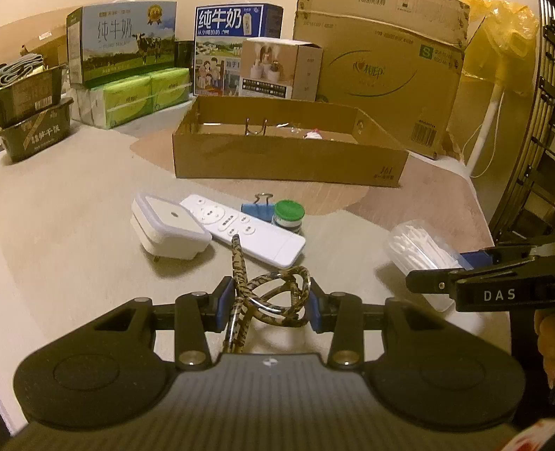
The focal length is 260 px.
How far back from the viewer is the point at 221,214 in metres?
0.267

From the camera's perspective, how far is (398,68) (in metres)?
0.450

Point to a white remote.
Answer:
(241,229)

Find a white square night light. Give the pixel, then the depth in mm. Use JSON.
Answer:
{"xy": [170, 226], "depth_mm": 196}

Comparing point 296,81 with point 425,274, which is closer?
point 425,274

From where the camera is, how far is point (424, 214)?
348mm

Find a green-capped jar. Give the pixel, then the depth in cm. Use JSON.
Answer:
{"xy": [289, 215], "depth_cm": 25.2}

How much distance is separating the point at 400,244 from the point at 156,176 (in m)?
0.314

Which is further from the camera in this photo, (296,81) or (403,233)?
(296,81)

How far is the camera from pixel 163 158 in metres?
0.375

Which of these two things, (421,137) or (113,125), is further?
(421,137)

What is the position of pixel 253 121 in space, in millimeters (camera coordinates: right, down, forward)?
(-49, -212, 503)

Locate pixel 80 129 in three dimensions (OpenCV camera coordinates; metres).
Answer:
(-0.468, -0.227, 0.463)

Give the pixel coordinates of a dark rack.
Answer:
(536, 136)

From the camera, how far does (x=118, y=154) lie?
37.6cm

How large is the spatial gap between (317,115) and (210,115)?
219 millimetres

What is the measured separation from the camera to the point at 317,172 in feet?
1.173

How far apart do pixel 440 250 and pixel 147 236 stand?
25.0 centimetres

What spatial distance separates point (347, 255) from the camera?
10.46 inches

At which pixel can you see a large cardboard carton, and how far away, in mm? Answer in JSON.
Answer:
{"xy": [382, 66], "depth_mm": 467}

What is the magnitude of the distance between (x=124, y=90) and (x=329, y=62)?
467 mm

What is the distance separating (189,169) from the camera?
32.9cm

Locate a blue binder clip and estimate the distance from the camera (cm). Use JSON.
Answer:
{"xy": [257, 210], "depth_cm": 27.5}
